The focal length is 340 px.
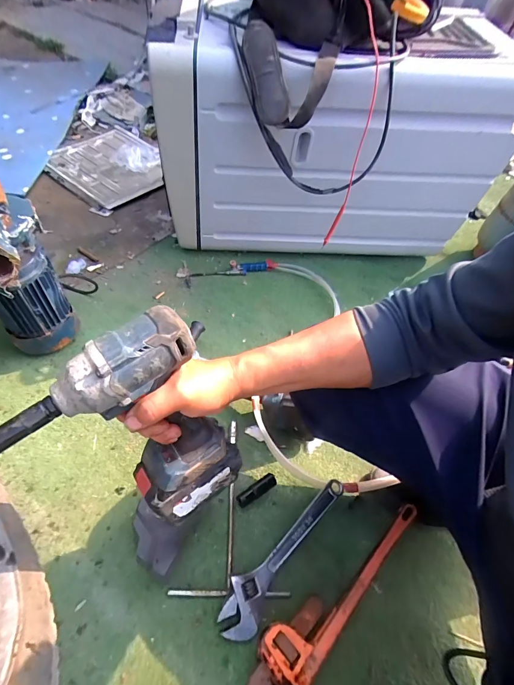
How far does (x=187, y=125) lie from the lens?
79.7 cm

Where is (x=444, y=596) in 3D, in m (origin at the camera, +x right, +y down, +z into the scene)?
(0.302, 0.414, 0.585)

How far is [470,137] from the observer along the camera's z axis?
77.0cm

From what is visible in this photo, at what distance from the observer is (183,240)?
99.9cm

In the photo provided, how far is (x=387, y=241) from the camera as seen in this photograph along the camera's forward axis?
102.1 cm

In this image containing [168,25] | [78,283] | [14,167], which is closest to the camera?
[168,25]

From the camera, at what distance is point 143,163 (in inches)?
51.39

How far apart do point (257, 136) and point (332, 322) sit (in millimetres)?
546

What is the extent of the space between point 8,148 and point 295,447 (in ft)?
5.27

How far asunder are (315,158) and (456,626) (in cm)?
89.9

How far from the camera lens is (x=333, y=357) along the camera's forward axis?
380 mm

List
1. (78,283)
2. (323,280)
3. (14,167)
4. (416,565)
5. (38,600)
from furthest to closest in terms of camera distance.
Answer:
(14,167) > (323,280) > (78,283) > (416,565) > (38,600)

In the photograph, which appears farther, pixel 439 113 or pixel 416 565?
pixel 439 113

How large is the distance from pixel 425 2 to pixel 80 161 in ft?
3.98

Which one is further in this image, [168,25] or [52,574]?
[168,25]

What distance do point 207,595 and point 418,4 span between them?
1.12m

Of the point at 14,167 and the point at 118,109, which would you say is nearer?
the point at 14,167

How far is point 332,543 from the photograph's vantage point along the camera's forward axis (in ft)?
1.96

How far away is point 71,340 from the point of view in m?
0.74

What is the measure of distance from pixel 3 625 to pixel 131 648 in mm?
228

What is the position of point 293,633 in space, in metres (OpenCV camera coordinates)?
(0.048, 0.402, 0.476)

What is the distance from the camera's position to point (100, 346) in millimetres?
281

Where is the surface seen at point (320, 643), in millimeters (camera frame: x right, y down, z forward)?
(86, 418, 482)
